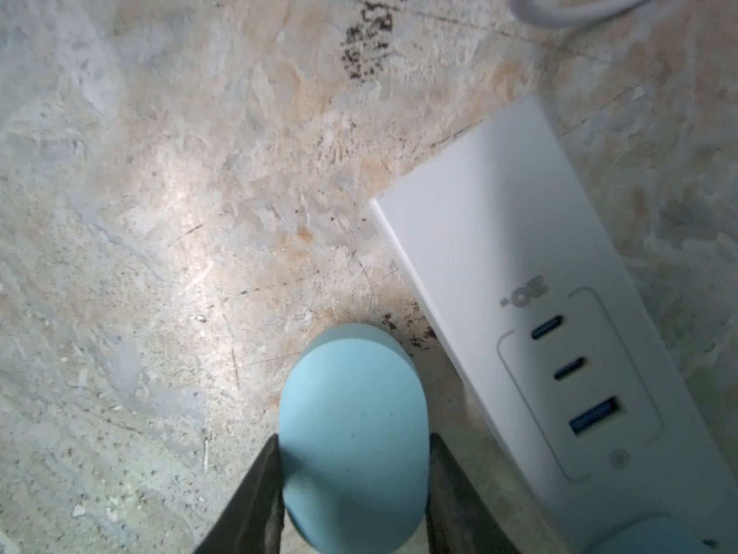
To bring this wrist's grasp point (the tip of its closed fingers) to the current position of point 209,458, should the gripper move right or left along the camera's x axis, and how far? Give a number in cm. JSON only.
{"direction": "left", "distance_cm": 5.3}

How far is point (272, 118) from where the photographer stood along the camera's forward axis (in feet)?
0.328

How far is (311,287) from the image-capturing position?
105mm

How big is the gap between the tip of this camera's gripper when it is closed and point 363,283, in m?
0.049

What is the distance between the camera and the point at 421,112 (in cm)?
10.1

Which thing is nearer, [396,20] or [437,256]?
[437,256]

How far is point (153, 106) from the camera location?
98 millimetres

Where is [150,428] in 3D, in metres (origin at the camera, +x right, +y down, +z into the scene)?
(-0.080, 0.051, 0.108)

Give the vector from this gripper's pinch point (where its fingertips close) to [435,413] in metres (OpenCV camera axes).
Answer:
(0.029, -0.005, 0.015)

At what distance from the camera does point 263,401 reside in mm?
109

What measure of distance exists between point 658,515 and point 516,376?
0.153 ft

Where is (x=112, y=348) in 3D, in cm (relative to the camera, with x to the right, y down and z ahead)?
(-9.2, 2.4, 10.5)

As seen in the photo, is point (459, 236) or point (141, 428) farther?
point (141, 428)

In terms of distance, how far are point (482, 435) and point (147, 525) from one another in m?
0.127

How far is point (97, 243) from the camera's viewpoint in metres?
0.102

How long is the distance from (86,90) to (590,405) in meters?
0.172

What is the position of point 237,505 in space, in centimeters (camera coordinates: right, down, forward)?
(-2.9, 4.7, 6.8)

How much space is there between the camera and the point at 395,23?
0.323ft

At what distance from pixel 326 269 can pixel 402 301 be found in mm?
28

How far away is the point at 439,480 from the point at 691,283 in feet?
0.342

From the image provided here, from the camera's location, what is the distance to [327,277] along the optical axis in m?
0.105

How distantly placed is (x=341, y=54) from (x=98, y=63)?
8.1 cm

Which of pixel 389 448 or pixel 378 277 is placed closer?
pixel 389 448

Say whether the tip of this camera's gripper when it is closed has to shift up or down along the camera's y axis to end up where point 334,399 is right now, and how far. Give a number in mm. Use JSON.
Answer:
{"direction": "up", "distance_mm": 19}

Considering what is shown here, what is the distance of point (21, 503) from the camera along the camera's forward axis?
10.9 centimetres
